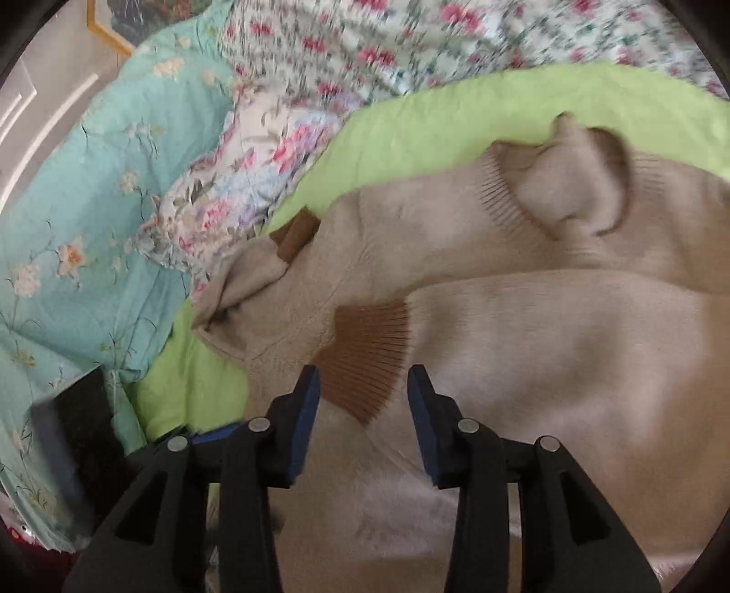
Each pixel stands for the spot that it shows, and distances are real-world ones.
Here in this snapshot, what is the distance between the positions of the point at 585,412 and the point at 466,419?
60mm

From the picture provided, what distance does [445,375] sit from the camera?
12.8cm

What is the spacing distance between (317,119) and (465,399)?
46.6cm

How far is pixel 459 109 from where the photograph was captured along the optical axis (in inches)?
9.06

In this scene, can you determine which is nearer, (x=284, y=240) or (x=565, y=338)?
(x=565, y=338)

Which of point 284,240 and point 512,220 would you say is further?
point 284,240

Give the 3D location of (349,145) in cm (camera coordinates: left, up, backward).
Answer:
(1.6, 22.1, -34.0)

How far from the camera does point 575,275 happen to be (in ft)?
0.354

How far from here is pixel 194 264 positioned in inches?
18.05

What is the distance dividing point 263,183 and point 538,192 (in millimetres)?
397

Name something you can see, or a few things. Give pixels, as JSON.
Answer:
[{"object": "brown cuff", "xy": [365, 351]}]

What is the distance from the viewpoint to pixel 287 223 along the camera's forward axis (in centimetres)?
34.6

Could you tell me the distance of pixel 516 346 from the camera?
114 mm

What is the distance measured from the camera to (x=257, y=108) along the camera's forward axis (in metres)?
0.392

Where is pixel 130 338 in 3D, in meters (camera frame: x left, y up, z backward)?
(0.436, -0.058, -0.398)

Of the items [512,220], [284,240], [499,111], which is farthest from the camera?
[284,240]

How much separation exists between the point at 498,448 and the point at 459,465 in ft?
0.040

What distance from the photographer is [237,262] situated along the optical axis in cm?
35.4
